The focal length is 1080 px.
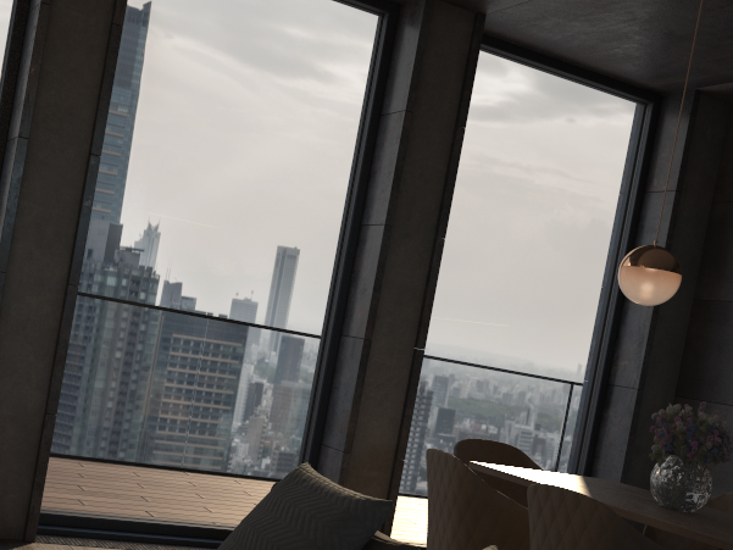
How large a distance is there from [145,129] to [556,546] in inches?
119

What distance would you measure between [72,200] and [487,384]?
2723 millimetres

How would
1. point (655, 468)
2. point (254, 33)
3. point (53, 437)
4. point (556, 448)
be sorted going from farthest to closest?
point (556, 448), point (254, 33), point (53, 437), point (655, 468)

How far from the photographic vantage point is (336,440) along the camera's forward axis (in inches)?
223

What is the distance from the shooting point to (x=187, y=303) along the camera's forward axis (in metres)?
5.44

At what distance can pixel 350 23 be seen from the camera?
19.2ft

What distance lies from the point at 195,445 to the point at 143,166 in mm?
1443

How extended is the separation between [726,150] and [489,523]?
153 inches

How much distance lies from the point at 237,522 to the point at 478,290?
1.94m

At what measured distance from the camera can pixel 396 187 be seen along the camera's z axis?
5.68 m

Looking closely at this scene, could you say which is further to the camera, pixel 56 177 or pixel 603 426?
pixel 603 426

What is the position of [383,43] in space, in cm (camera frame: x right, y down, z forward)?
(8, -123, 592)

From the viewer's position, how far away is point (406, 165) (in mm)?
5745

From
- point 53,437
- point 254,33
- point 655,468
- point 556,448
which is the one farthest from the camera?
point 556,448

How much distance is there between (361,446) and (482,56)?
2.32 m

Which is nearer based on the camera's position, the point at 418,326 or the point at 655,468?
the point at 655,468

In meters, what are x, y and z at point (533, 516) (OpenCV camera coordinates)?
(0.53, 0.77, 3.42)

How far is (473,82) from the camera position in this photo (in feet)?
19.4

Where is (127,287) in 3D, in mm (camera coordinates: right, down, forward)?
(-1184, 58, 5283)

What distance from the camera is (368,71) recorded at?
592cm

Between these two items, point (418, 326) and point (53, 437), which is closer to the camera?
point (53, 437)

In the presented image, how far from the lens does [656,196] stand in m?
6.76

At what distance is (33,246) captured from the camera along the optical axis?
479cm
